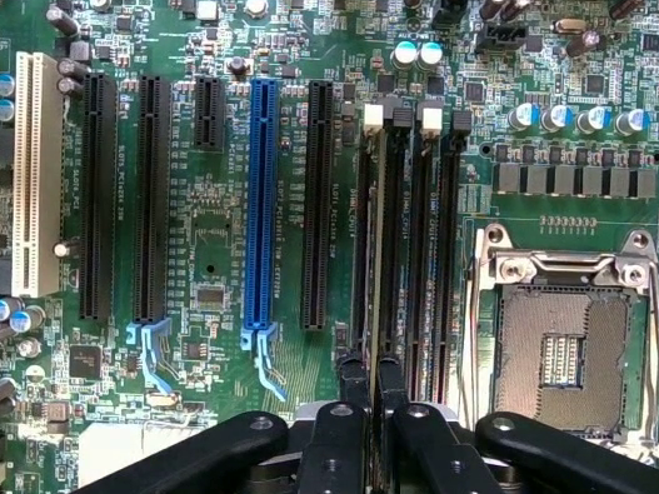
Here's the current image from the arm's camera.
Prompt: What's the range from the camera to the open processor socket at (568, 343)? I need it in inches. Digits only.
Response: 7.4

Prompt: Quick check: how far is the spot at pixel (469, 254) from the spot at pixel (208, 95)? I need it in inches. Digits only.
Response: 4.5

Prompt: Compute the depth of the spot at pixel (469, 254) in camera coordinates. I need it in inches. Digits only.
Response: 7.3

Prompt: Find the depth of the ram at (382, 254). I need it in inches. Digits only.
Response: 7.2

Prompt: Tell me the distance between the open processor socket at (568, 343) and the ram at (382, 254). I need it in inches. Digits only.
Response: 3.1

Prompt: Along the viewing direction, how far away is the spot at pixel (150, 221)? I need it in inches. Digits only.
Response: 7.0

